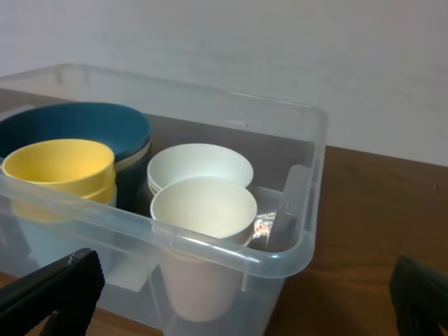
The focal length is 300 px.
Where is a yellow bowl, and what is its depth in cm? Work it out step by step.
Position in the image: (67, 164)
Opposite edges: (16, 150), (115, 176)
Span in pixels = sqrt((115 - 16)^2 + (176 - 150)^2) = 102 px
True span: about 7.9 cm
Depth = focal length * true span / span in pixels = 300 * 7.9 / 102 = 23.2 cm
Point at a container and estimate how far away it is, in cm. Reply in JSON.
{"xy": [273, 130], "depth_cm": 39.5}
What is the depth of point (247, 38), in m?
0.537
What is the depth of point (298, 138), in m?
0.390
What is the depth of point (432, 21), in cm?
46.5
